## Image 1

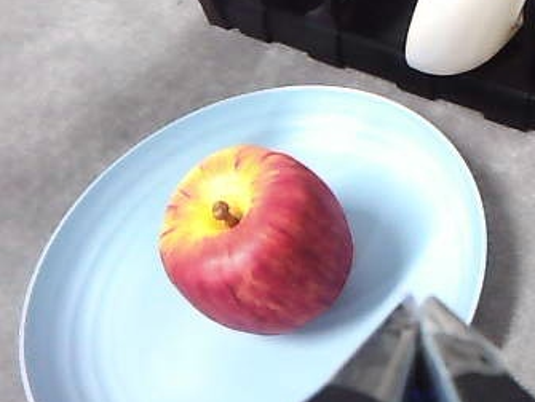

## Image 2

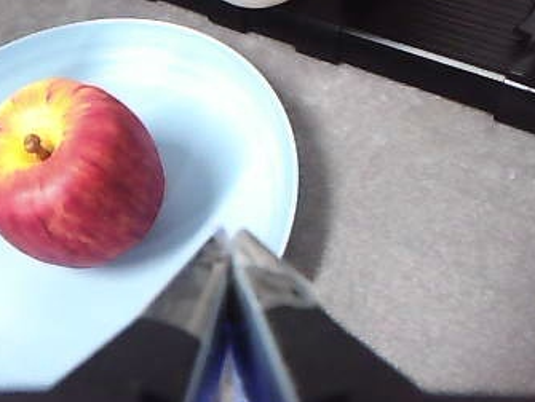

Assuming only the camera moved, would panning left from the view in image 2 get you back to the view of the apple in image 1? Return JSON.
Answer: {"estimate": "yes"}
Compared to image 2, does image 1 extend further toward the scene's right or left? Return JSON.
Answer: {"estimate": "left"}
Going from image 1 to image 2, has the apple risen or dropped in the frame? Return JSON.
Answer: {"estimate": "risen"}
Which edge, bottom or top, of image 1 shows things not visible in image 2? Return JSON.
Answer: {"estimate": "top"}
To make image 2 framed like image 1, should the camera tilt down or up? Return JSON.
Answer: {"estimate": "up"}
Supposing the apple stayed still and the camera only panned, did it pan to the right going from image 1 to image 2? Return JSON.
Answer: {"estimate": "yes"}
